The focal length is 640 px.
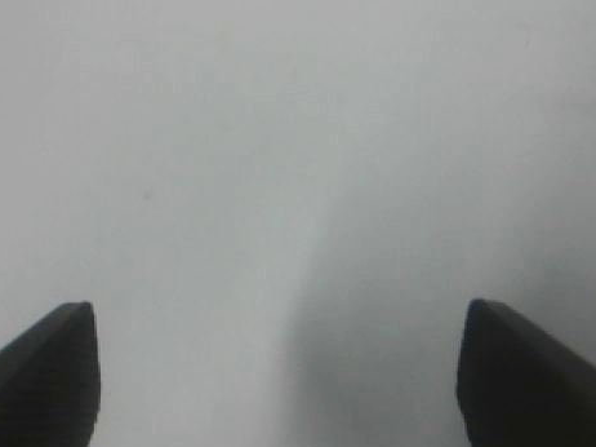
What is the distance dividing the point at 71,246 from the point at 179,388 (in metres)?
0.06

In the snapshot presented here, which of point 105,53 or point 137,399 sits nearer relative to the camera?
point 137,399

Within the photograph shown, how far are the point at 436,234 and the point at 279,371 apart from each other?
2.57 inches

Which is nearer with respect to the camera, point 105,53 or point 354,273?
point 354,273

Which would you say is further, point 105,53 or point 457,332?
point 105,53

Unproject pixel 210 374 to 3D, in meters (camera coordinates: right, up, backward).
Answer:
(-0.028, -0.048, -0.210)

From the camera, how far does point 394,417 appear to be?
0.20m

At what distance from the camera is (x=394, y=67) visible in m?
0.21

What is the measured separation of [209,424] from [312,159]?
0.09 m

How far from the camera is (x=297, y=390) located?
0.20 meters

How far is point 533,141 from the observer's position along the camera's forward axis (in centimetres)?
20.1

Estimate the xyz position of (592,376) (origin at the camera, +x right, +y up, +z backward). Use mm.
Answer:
(41, -21, -93)

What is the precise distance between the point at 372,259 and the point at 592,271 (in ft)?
0.21

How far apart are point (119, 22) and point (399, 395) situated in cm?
16.4

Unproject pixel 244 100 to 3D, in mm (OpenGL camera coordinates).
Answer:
(-19, 43, -222)

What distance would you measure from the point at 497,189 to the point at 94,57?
151mm

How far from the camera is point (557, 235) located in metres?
0.20

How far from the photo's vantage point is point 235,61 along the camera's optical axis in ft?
0.74

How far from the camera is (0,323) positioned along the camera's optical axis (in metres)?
0.23

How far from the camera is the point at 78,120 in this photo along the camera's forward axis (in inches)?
9.20

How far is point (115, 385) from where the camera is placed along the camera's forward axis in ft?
0.71
